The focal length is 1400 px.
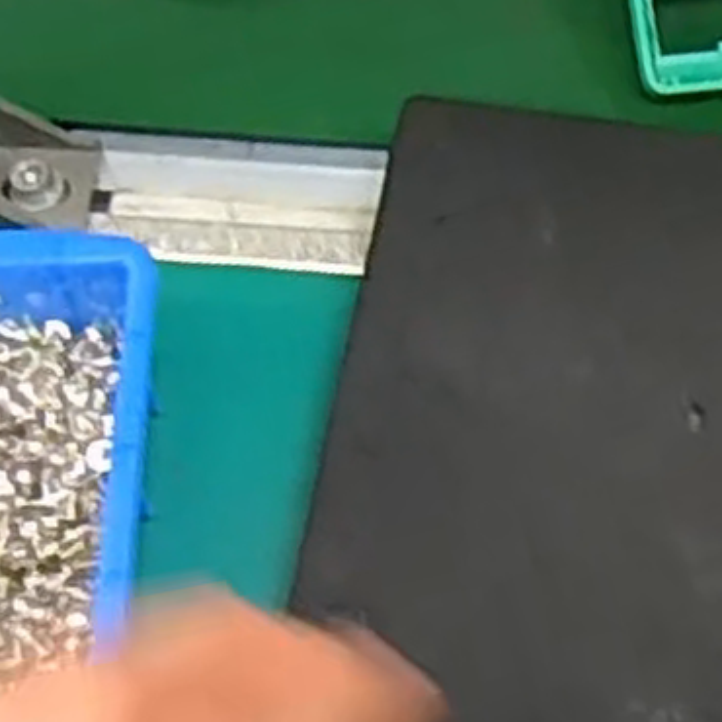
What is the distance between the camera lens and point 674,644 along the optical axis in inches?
13.33

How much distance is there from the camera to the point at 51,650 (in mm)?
350

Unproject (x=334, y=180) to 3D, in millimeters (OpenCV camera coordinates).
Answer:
(-8, -56, 435)

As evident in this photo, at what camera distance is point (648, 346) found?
371mm

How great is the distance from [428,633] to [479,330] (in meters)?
0.081

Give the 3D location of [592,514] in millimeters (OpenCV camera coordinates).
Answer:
(58, 38, 354)

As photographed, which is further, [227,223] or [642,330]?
[227,223]

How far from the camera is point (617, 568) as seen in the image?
1.142ft

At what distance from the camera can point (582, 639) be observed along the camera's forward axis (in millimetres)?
339

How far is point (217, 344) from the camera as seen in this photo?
408mm

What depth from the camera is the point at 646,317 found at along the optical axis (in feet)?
1.226

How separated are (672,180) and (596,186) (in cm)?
2.2

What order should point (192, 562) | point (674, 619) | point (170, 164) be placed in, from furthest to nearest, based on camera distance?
point (170, 164) > point (192, 562) > point (674, 619)

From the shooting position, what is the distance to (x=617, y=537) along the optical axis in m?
0.351

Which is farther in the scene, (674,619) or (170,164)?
(170,164)

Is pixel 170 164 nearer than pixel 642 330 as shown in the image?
No

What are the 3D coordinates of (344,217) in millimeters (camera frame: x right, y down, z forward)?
(-5, -44, 428)

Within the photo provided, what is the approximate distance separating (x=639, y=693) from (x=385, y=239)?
0.138 metres

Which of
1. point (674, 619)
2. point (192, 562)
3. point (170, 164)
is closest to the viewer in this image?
point (674, 619)

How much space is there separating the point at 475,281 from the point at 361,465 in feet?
0.193

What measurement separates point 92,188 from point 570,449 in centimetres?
17.2

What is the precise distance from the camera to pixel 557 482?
1.172ft

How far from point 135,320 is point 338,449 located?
0.201 feet
